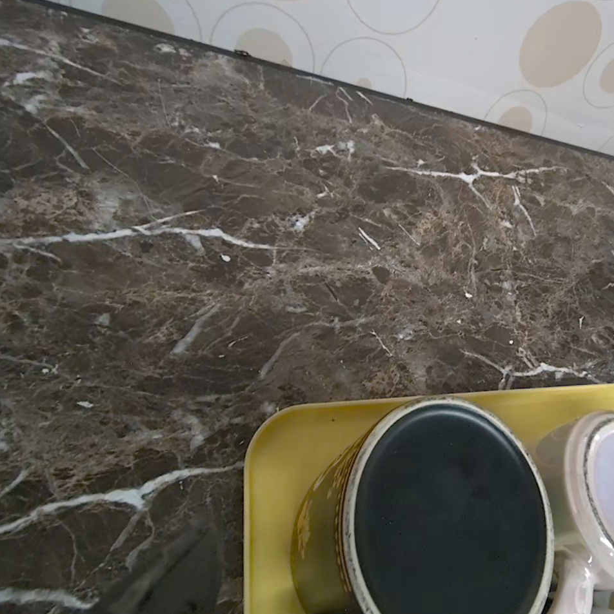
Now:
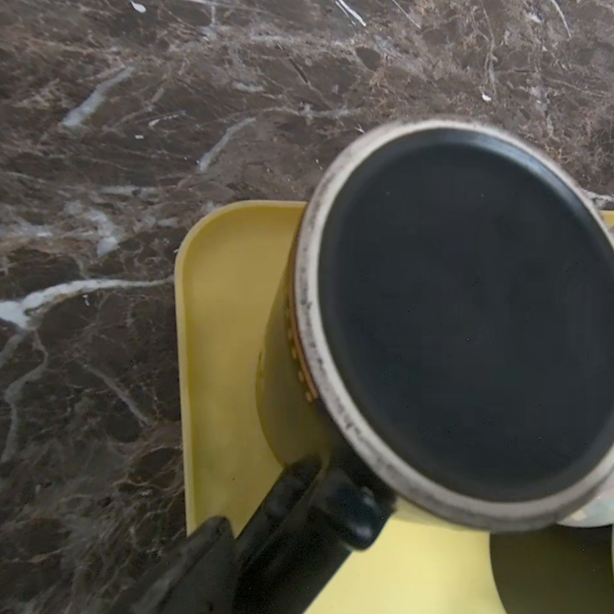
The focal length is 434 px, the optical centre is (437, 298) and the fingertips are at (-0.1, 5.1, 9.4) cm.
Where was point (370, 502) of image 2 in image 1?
out of view
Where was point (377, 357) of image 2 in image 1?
[384, 564]
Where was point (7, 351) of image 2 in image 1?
[129, 527]
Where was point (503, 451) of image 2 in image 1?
out of view
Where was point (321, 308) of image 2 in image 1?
[355, 537]
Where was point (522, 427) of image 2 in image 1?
[467, 607]
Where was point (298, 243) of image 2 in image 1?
[345, 494]
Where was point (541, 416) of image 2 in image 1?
[480, 599]
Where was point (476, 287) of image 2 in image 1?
[445, 512]
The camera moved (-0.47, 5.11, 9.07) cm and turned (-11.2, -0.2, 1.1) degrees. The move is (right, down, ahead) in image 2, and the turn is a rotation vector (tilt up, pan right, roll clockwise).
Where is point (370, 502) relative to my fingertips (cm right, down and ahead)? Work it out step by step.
Match in image 1: out of view, so can't triangulate
Depth ≈ 9.3 cm
Right of the camera ≈ -1.4 cm
Down from the camera ≈ 4.1 cm
Offset = (right, down, depth) - fingertips = (-1.4, 4.1, 9.3) - (-0.1, 5.1, 9.4) = (-1.3, -1.0, -0.1) cm
Between the fingers? yes
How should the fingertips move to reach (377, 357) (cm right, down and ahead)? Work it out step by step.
Match in image 1: (384, 564)
Lens distortion: small, but non-square pixels can throw off triangulation
Depth ≈ 9.2 cm
Right of the camera = (x - centre x) · depth / focal length = (377 - 437) · 9.2 / 434 = -1.3 cm
Down from the camera = (y - centre y) · depth / focal length = (357 - 298) · 9.2 / 434 = 1.3 cm
Offset = (right, down, depth) - fingertips = (-1.3, 1.3, 9.2) - (-0.1, 5.1, 9.4) = (-1.2, -3.8, -0.2) cm
Between the fingers? no
